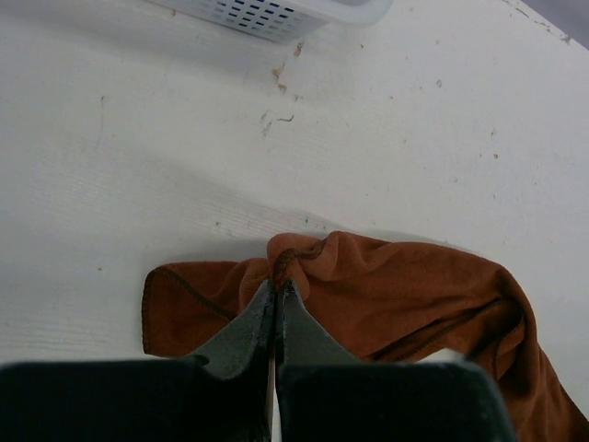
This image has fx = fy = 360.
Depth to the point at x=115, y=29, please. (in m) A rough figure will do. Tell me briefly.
Around 0.27 meters.
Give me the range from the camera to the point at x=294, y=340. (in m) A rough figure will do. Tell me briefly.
The point at x=294, y=340 sits about 0.08 meters away.
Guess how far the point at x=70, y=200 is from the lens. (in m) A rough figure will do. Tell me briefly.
Roughly 0.25 meters from the viewpoint.
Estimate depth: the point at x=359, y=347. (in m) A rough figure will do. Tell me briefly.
Looks like 0.31 meters.
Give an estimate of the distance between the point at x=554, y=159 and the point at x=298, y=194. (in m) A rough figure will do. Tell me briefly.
Around 0.35 meters, point to point.
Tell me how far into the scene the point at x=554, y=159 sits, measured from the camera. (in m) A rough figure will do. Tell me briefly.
Looks like 0.45 meters.
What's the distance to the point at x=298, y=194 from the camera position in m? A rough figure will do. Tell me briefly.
Somewhere near 0.32 meters.
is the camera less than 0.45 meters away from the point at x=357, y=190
Yep.
